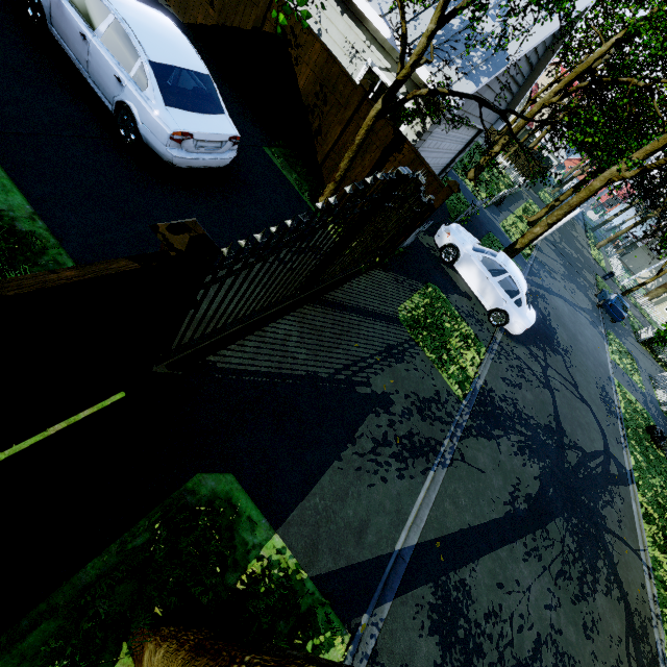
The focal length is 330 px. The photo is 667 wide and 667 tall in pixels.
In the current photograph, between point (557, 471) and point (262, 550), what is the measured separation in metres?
8.61

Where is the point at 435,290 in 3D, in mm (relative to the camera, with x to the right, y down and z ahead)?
(3118, -1327, 10234)

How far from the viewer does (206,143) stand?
5.83 m

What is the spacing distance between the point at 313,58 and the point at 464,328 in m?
8.03

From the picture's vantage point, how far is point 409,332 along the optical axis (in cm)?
816

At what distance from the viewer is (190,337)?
14.3ft

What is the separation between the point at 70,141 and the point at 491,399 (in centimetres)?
1035

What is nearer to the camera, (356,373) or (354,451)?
(354,451)

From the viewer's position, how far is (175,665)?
90.4 inches

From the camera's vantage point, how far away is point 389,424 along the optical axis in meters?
6.23

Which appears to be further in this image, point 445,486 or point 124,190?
point 445,486

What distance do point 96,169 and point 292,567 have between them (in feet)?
20.9

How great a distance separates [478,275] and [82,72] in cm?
1098

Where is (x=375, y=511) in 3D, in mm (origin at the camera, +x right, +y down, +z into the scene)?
(654, 2751, 5164)

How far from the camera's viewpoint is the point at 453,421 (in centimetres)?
757

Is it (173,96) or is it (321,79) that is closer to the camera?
(173,96)

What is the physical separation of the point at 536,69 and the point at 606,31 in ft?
57.0

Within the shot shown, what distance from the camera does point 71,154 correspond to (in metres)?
5.06

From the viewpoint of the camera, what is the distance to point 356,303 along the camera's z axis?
7512mm

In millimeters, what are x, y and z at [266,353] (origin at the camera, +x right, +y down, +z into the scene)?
(-1086, 328, 5387)

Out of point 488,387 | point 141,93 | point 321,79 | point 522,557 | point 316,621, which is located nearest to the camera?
point 316,621

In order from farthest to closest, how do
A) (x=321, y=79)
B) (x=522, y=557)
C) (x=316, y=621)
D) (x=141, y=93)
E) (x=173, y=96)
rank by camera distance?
(x=321, y=79), (x=522, y=557), (x=173, y=96), (x=141, y=93), (x=316, y=621)

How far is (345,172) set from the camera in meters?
7.87
